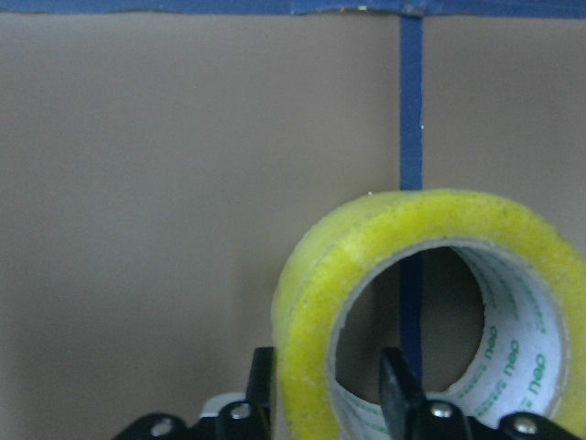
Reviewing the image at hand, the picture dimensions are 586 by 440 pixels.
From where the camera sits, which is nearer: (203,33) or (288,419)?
(288,419)

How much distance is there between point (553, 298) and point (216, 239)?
12.8 cm

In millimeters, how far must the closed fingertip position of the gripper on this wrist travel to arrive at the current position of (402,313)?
50

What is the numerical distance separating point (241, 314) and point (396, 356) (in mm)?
69

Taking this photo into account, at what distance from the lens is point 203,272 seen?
18.2 cm

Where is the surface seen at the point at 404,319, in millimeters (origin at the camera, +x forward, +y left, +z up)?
(191, -48, -45)

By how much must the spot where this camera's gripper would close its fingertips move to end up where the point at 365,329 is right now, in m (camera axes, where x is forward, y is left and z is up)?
(0.029, -0.019, 0.009)

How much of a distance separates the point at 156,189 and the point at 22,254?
2.39 inches

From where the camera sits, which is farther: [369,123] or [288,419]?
[369,123]

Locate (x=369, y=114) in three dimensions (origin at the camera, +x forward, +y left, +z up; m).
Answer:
(0.185, -0.032, 0.046)

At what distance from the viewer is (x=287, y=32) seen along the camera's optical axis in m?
0.179

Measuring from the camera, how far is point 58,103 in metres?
0.172

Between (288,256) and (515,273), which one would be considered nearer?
(515,273)

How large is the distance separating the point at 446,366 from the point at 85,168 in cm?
18.1

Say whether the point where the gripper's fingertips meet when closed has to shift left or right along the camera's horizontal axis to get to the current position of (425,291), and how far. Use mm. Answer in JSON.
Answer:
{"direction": "right", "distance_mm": 46}

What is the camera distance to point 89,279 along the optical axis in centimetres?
17.7

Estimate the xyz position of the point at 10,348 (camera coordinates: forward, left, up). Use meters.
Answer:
(0.176, 0.120, -0.054)

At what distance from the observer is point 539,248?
138 mm

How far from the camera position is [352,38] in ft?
0.596

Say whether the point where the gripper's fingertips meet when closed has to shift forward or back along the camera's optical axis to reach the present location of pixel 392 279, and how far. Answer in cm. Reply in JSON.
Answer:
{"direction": "forward", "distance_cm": 2.9}

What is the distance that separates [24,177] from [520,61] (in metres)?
0.219

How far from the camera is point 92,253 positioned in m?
0.177

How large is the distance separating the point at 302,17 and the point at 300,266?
10.5 cm

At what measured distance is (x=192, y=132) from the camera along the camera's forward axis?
0.583 feet

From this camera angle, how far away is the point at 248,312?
185 millimetres
